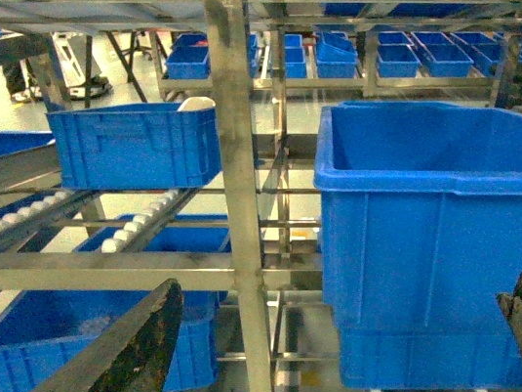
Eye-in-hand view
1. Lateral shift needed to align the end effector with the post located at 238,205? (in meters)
In the left-right direction, the post located at 238,205 is displaced from the claw by 0.100 m to the left.
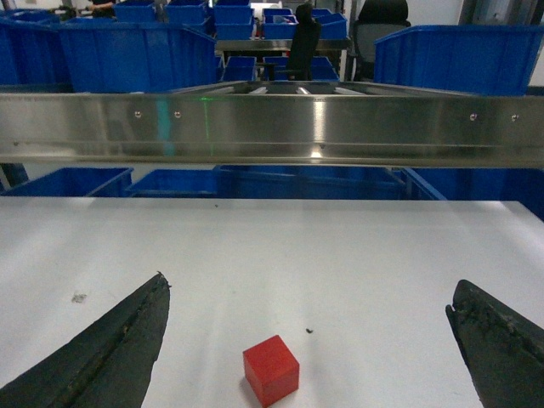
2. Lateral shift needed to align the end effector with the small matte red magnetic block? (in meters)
In the left-right direction, the small matte red magnetic block is displaced from the claw by 0.018 m to the left.
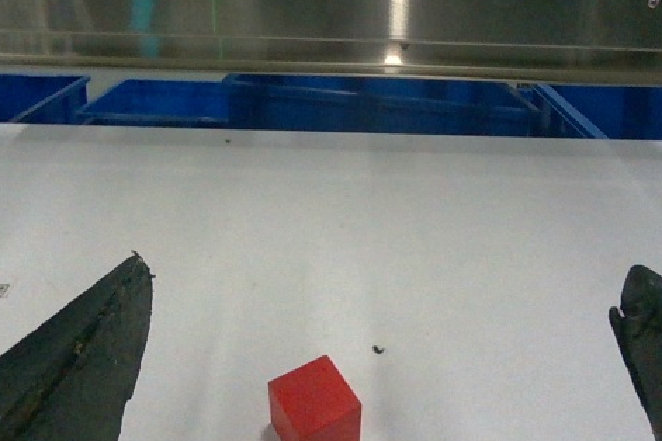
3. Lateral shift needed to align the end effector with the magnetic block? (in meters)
In the left-right direction, the magnetic block is displaced from the claw by 0.021 m to the left.
